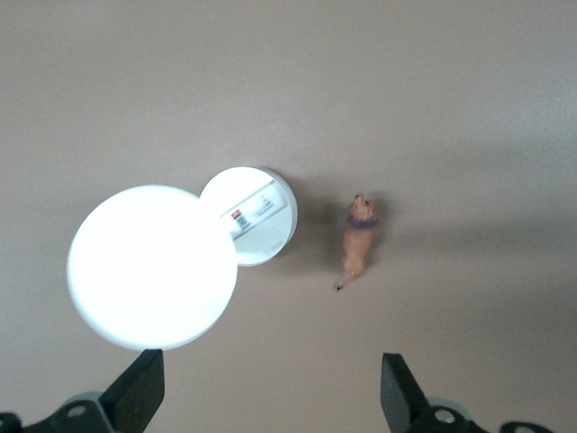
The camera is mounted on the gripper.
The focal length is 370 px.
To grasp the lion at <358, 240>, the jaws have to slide right.
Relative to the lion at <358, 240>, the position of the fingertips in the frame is lower.
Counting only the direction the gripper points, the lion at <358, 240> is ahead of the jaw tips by 235 mm.
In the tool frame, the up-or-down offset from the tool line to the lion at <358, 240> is 34 mm up.
